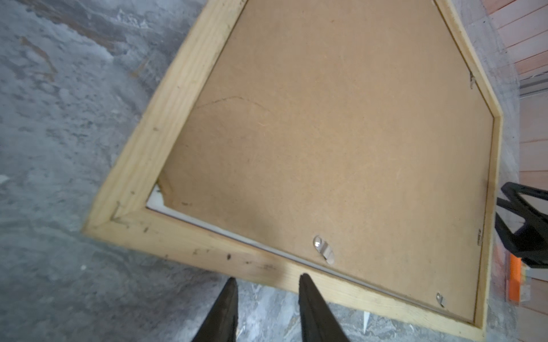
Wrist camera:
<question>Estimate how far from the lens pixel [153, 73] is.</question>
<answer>roughly 9.6 centimeters</answer>
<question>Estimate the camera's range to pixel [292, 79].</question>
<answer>roughly 12.3 centimeters</answer>
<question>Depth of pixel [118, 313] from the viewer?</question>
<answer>roughly 8.6 centimeters</answer>
